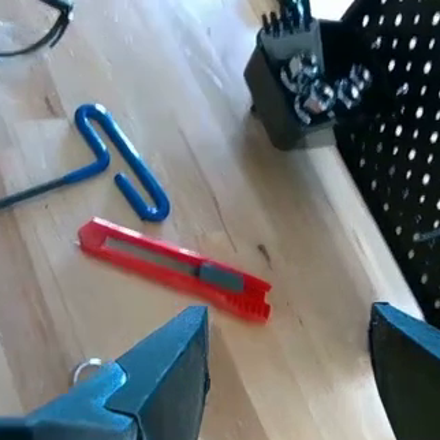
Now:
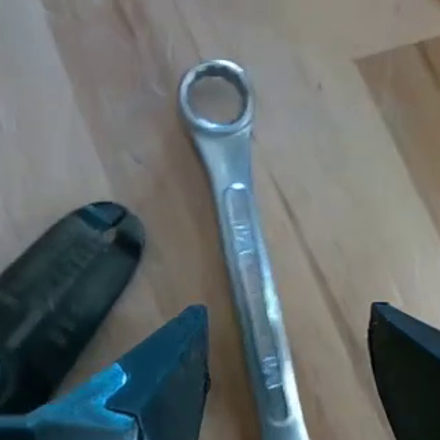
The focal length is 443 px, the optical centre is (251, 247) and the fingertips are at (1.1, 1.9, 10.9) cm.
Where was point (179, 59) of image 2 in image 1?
[72, 355]
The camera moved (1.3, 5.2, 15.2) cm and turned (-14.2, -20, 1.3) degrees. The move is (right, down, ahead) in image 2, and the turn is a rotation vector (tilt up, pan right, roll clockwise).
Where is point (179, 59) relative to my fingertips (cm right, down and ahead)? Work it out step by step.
Same point in image 1: (72, 355)
Lens distortion: small
Without the rotation = (72, 355) rotated by (14.2, 20, -1.3) degrees = (240, 241)
Disparity in y = 241 - 59 = 182 px
Pixels from centre = 241 - 247 = -6 px
Depth = (focal length * move down - pixels from centre * move ahead) / disparity = (443 * 5.2 - (-6) * 15.2) / 182 = (2303.6 - (-91.2)) / 182 = 2394.8 / 182 = 13.2 cm
Right of the camera = (x - centre x) * depth / focal length = (179 - 251) * 13.2 / 443 = -2.1 cm
Down from the camera = (y - centre y) * depth / focal length = (59 - 247) * 13.2 / 443 = -5.6 cm
Offset = (right, down, depth) - fingertips = (-2.1, -5.6, 13.2) - (1.1, 1.9, 10.9) = (-3.2, -7.5, 2.3) cm
If I closed now, would that point be between the fingertips? no
